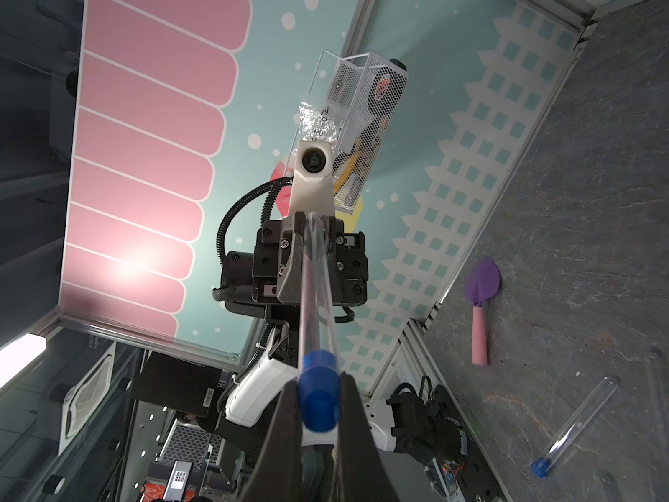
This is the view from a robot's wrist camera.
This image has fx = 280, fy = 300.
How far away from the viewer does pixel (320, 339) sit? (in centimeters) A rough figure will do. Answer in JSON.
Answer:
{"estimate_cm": 10}
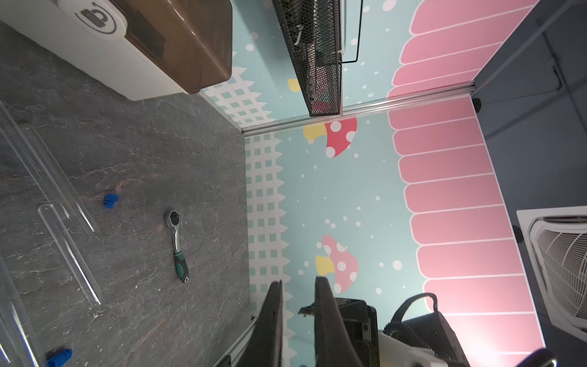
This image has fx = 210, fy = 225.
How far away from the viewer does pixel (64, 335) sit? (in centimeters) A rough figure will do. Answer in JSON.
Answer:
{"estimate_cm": 26}
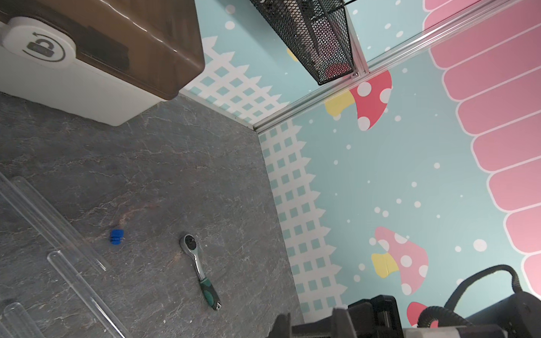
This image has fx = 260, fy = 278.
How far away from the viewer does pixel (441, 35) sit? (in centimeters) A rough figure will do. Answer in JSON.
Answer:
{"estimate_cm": 72}
